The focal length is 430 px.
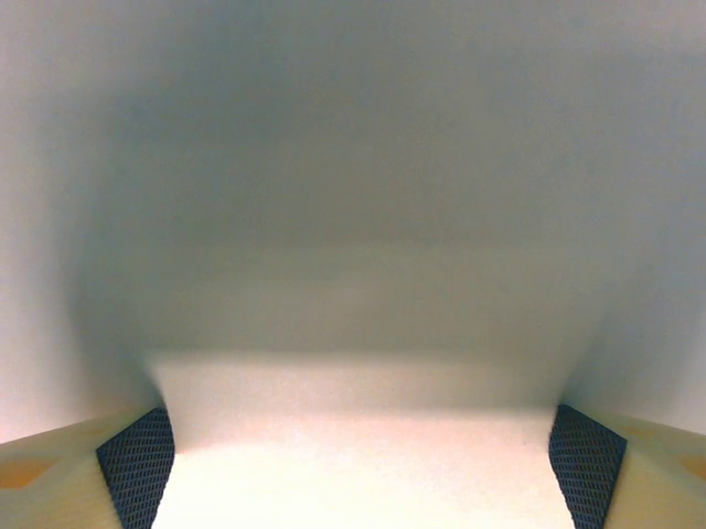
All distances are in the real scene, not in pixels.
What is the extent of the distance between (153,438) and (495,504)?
0.078 m

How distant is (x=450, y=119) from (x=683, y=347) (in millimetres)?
67

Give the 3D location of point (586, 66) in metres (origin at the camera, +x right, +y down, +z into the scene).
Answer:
(0.038, -0.033, 0.069)

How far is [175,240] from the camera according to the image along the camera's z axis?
80 millimetres

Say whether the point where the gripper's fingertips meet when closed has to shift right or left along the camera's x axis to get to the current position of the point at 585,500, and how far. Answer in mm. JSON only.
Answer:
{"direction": "right", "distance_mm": 42}

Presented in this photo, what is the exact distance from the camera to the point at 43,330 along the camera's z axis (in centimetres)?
8.6

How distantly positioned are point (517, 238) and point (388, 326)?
29 mm

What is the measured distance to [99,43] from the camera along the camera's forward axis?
69mm

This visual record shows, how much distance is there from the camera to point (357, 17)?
67mm

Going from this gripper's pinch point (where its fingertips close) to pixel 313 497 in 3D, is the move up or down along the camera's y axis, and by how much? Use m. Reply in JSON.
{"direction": "down", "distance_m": 0.019}

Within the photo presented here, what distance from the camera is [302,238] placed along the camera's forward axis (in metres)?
0.079

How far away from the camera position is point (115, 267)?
0.267 ft

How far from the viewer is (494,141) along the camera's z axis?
73 millimetres

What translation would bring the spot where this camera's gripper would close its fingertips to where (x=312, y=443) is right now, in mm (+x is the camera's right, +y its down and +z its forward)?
(-11, 4, 2)

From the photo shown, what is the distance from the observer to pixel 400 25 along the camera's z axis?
0.221ft

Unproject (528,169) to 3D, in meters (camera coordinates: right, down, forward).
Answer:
(0.030, -0.017, 0.075)

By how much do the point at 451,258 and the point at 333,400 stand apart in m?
0.039

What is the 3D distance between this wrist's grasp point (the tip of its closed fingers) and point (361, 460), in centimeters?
0.9

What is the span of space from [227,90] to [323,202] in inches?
0.95

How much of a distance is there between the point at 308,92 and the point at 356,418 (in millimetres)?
66

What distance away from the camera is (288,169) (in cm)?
7.5

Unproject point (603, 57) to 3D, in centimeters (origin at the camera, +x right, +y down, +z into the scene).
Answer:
(4.0, -3.4, 6.9)
